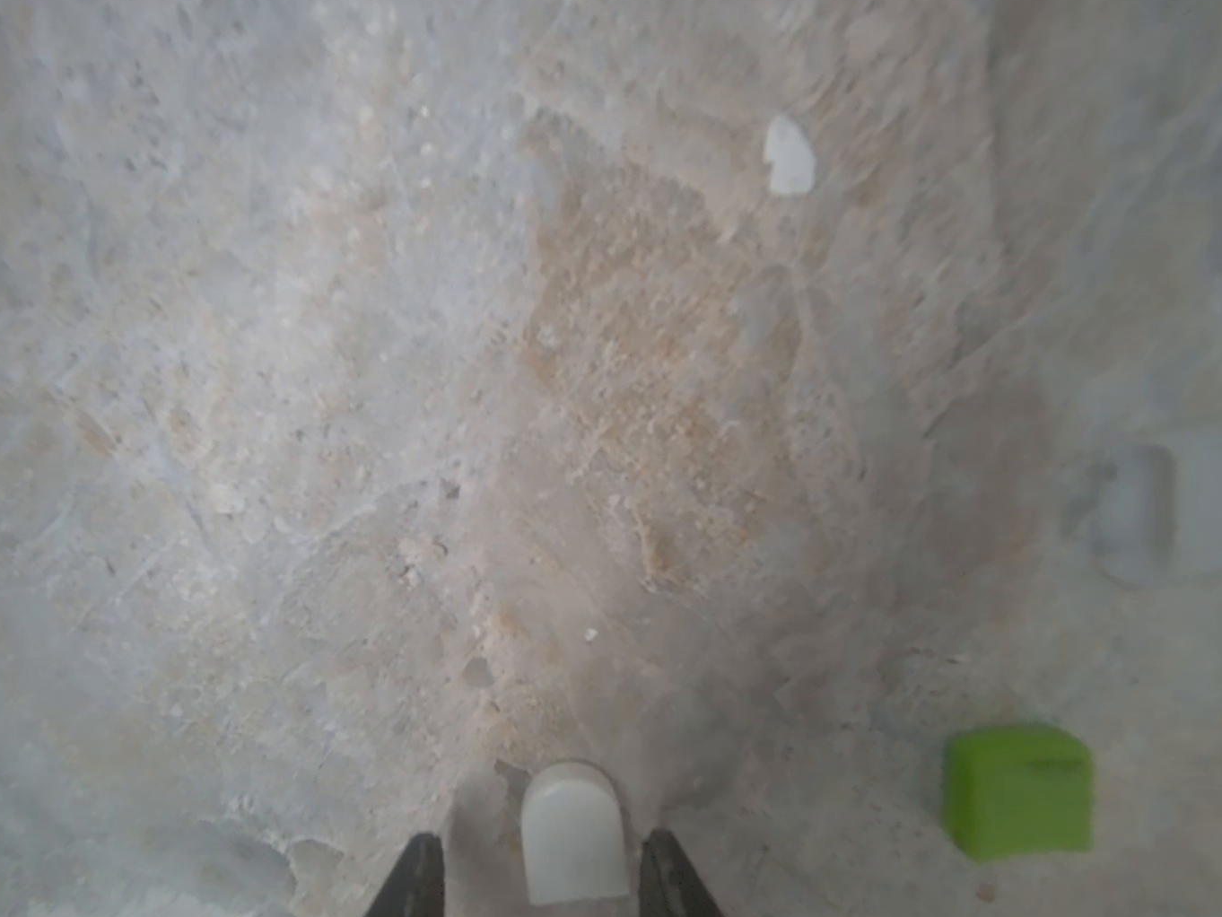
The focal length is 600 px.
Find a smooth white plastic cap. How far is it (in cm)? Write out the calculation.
Pixel: (575, 834)
Opposite edges: (565, 760), (580, 900)
Size in the image = √((580 − 565)² + (900 − 760)²) = 141 px
True size ≈ 2.4 cm
Depth = focal length × true size / size in the image = 600 × 2.4 / 141 = 10.2 cm
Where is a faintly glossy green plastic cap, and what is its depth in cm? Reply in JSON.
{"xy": [1016, 790], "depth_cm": 9.5}
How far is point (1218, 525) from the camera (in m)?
0.09
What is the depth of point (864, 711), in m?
0.10
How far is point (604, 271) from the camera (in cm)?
8.7
